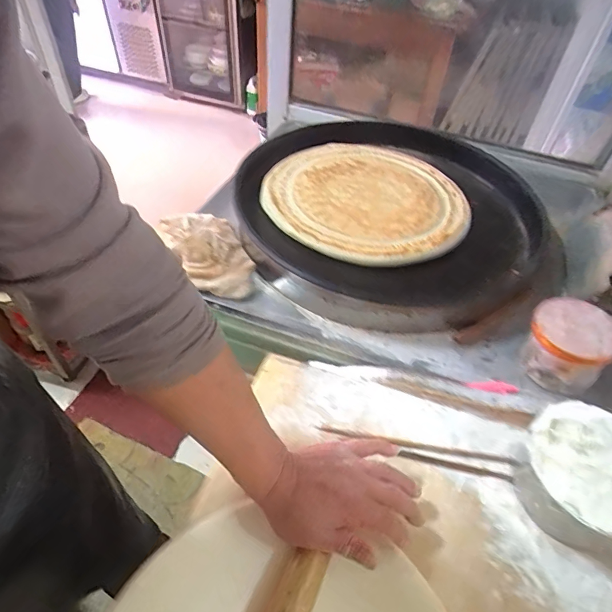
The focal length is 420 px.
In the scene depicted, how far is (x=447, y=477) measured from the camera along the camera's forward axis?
47.6 centimetres

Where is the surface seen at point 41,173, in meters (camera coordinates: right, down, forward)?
(-0.145, -0.073, 0.232)

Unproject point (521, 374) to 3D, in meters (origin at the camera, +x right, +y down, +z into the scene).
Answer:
(0.292, 0.093, 0.573)

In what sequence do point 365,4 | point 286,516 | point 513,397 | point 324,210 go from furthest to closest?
1. point 365,4
2. point 324,210
3. point 513,397
4. point 286,516

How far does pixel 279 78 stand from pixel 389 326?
0.77 meters

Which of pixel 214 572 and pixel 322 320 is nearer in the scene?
pixel 214 572

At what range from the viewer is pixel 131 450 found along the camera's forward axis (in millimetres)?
1265

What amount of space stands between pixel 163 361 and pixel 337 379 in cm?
28.0

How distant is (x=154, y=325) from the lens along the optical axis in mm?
320

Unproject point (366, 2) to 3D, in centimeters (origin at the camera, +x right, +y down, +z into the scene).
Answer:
(32.5, -162.3, 225.7)

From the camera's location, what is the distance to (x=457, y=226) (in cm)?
72.4

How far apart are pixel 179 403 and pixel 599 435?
16.56 inches

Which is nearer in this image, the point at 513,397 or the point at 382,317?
the point at 513,397

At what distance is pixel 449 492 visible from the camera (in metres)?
0.47

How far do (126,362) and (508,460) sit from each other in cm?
42.8

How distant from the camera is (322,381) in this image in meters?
0.55

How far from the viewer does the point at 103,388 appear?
139.0cm

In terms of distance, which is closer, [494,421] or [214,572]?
[214,572]

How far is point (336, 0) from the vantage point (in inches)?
94.81

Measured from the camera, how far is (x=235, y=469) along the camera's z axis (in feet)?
1.25

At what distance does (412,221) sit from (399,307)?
0.25 meters

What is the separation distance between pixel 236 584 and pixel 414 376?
0.996 ft

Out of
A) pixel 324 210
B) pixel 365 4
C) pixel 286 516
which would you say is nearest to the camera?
pixel 286 516
